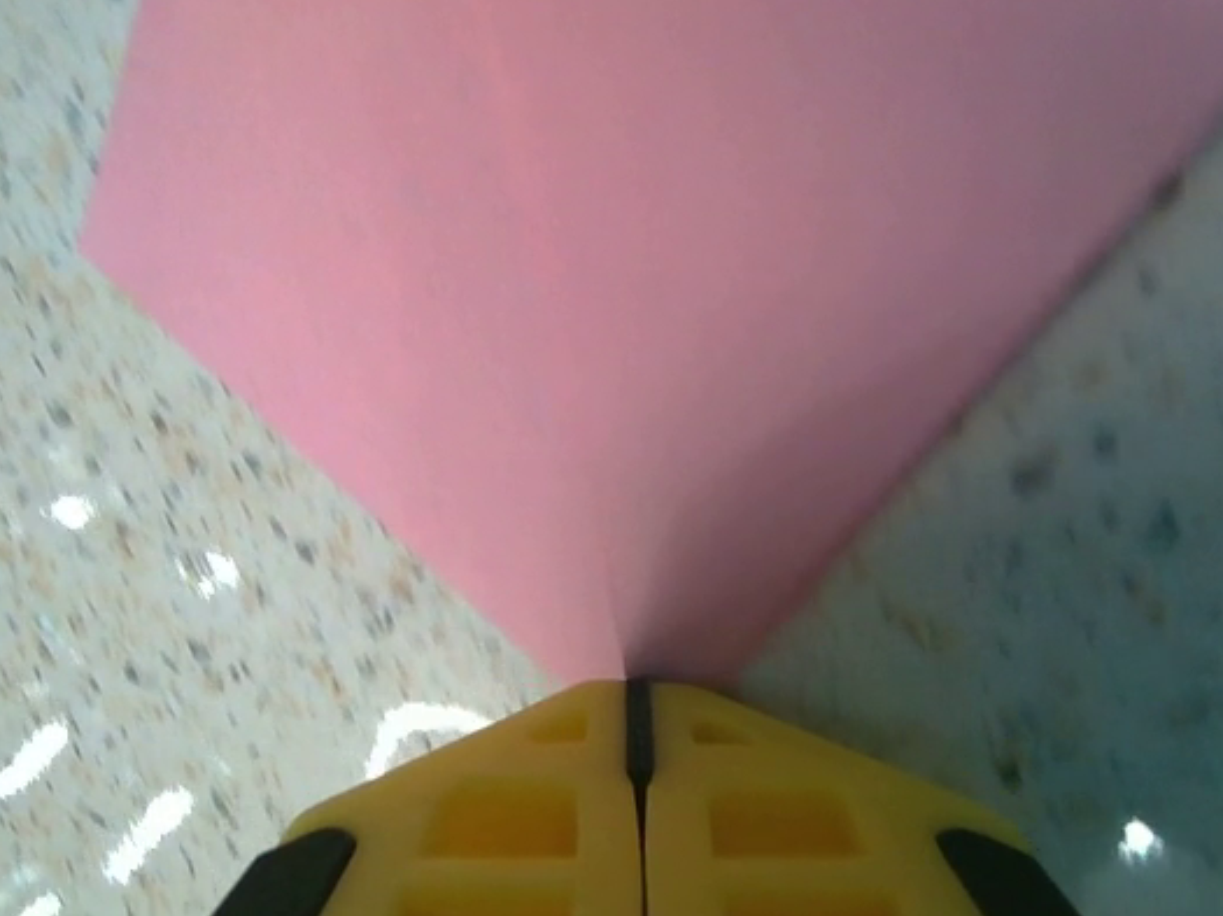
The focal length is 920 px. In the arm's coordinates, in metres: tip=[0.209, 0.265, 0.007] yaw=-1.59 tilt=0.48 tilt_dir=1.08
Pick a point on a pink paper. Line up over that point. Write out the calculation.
Pink paper: pixel (609, 180)
Going straight down, the gripper lands at: (650, 723)
Offset right in the picture: about -0.003 m
Offset up in the picture: about 0.055 m
Picture right, in the arm's axes = (cos(yaw), sin(yaw)) = (cos(-1.59), sin(-1.59)) = (-0.019, -1.000)
Picture up, in the arm's axes = (-sin(yaw), cos(yaw)) = (1.000, -0.019)
Move = offset right * picture right + offset up * picture up = -0.003 * (-0.019, -1.000) + 0.055 * (1.000, -0.019) = (0.055, 0.002) m
Goal = tip + move = (0.209, 0.265) + (0.055, 0.002) = (0.264, 0.267) m
Length of the move = sqrt(0.055^2 + 0.002^2) = 0.055 m
Lined up before moving (within 0.02 m)? 0.055 >= 0.02, so no
